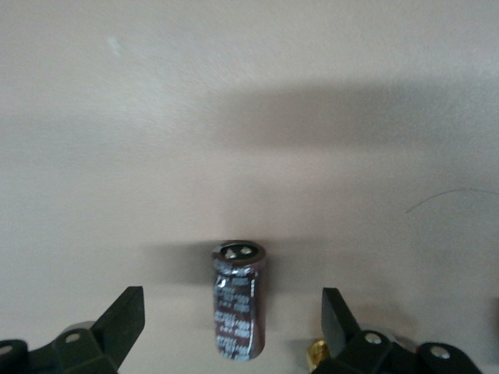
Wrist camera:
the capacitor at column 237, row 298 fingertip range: 0.01 m
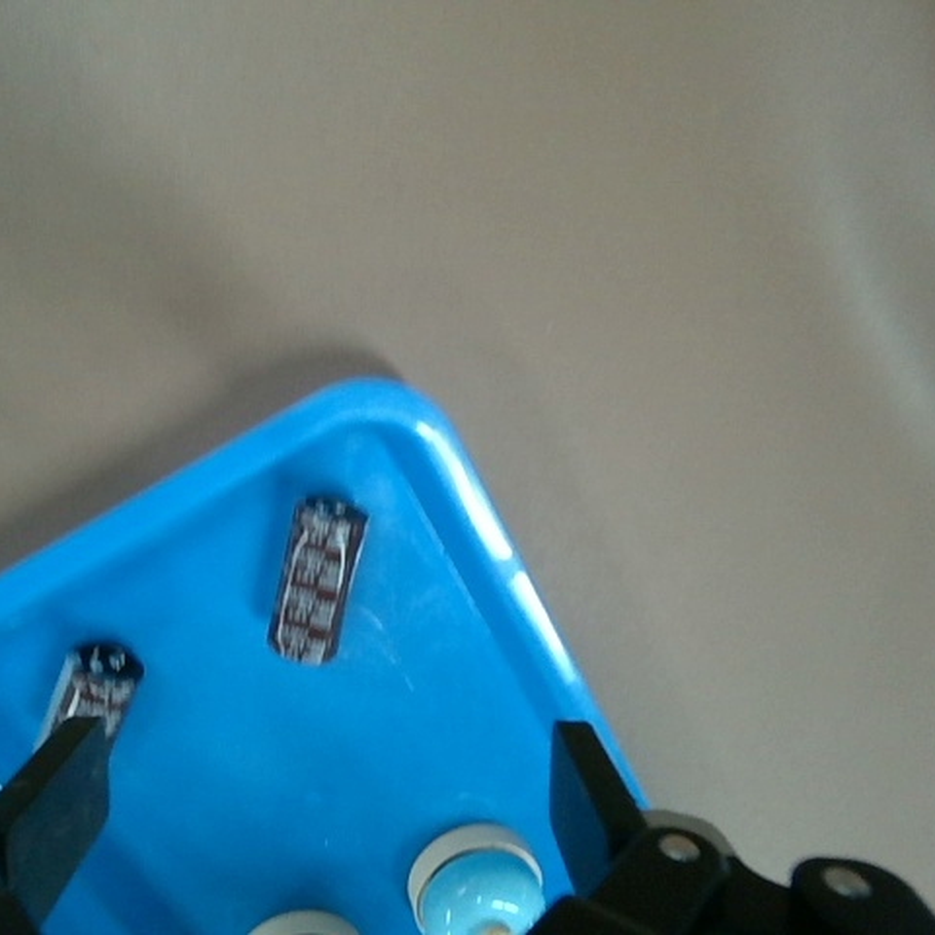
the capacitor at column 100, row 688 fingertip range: 0.15 m
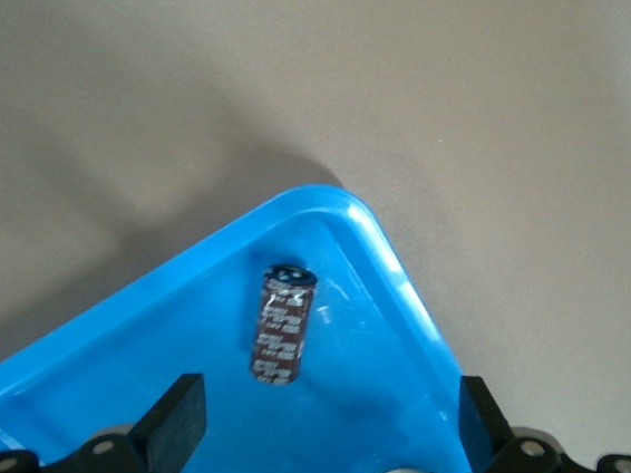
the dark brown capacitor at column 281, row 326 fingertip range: 0.07 m
